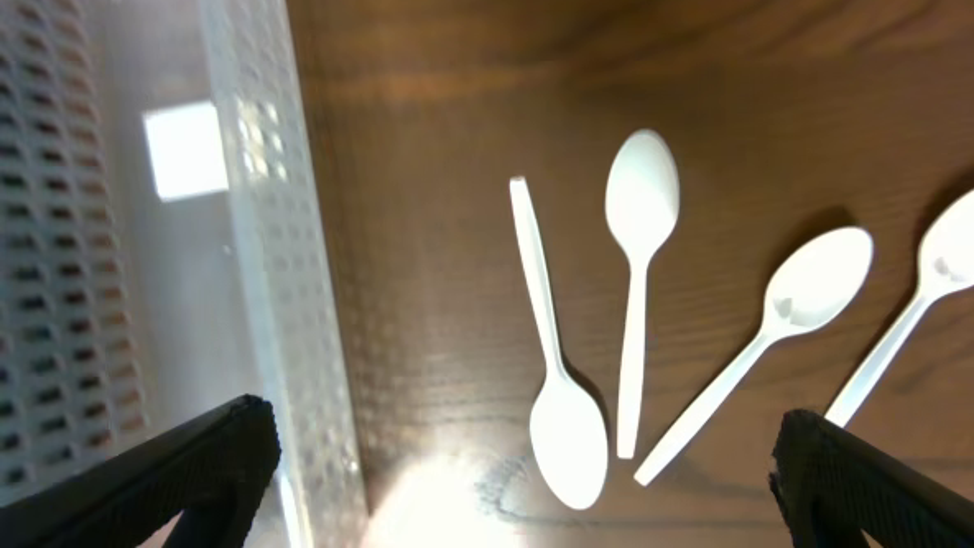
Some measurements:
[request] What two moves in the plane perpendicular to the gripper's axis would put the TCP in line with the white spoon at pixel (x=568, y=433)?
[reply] 2.3 cm right, 13.2 cm down.
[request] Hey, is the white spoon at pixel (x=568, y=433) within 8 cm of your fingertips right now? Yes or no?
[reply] No.
